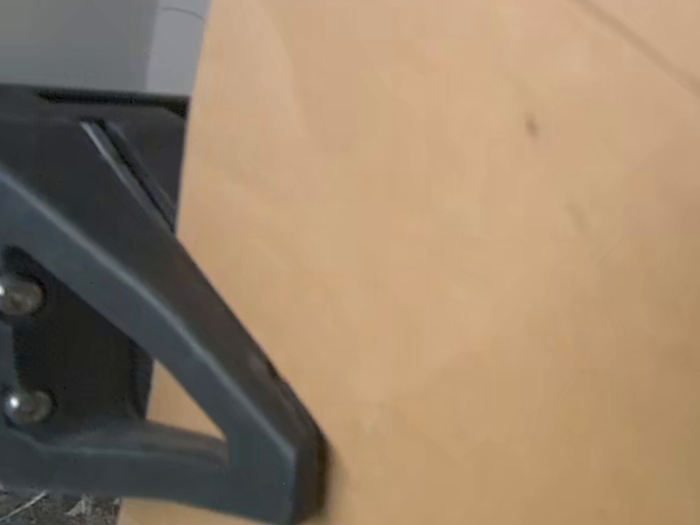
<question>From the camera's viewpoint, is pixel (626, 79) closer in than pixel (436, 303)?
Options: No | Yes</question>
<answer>Yes</answer>
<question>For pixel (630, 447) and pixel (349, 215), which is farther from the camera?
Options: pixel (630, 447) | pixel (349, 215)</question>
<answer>pixel (349, 215)</answer>
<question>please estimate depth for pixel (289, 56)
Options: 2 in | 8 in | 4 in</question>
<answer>4 in</answer>
